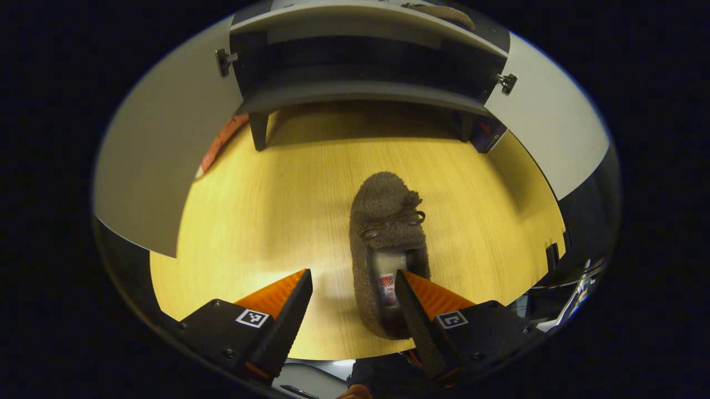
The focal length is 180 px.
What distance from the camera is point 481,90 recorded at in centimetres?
16.6

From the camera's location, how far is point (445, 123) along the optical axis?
0.882 feet

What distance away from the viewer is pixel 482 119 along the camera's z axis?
0.207 m
